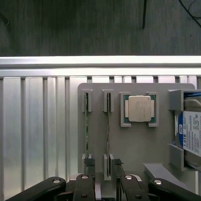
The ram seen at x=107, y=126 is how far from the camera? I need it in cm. Approximately 28.3 cm.
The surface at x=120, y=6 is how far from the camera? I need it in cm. Approximately 117.6 cm.
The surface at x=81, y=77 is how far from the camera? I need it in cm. Approximately 29.5 cm.
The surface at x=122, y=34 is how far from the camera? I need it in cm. Approximately 116.7 cm.
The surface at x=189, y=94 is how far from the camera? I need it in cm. Approximately 25.6 cm.
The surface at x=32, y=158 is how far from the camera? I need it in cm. Approximately 28.6 cm.
